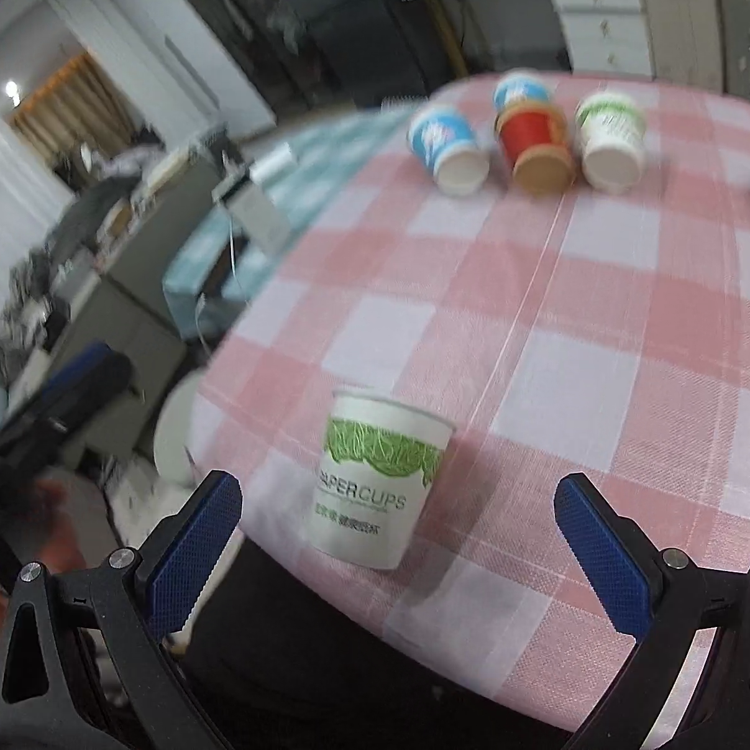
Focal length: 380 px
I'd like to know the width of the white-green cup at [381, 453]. 0.058 metres.
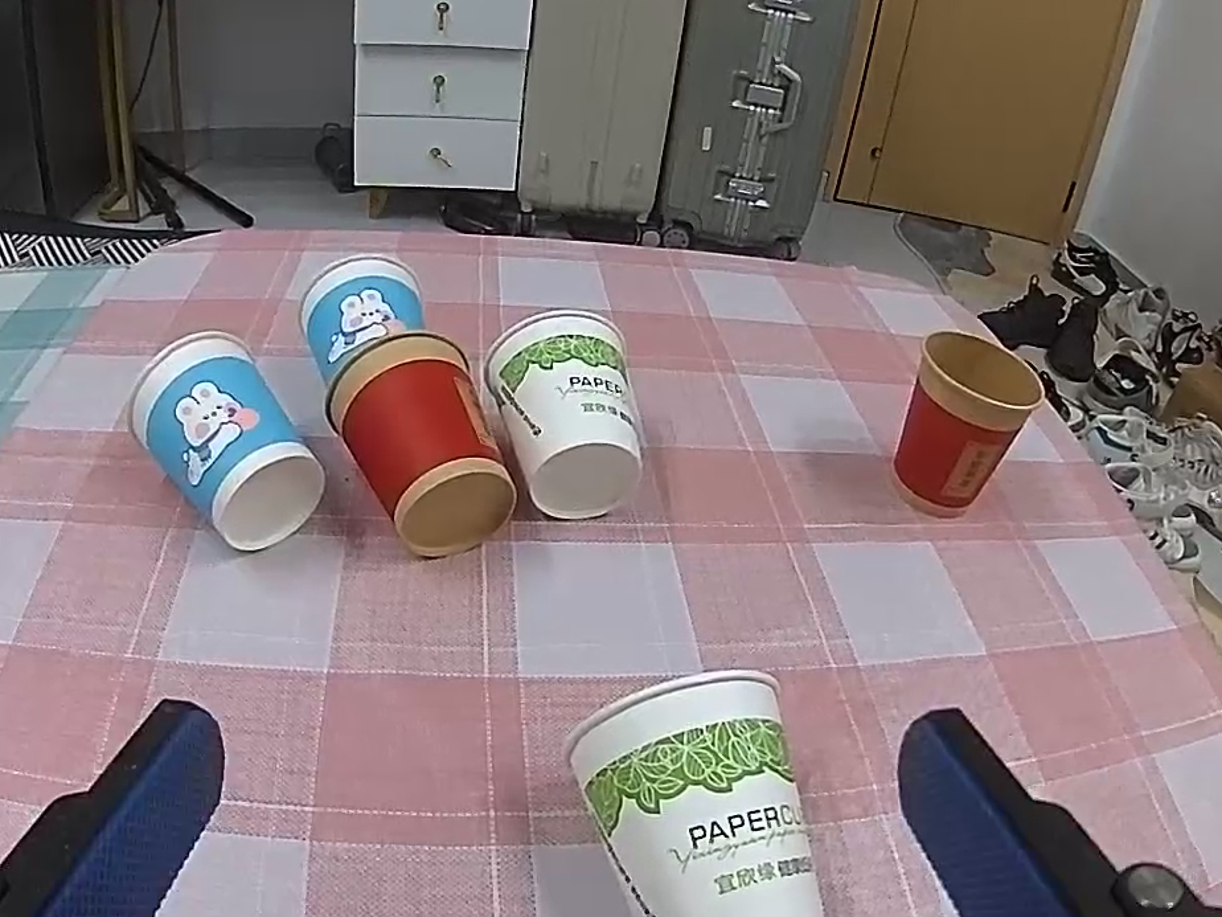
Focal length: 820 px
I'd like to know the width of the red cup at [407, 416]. 0.060 metres.
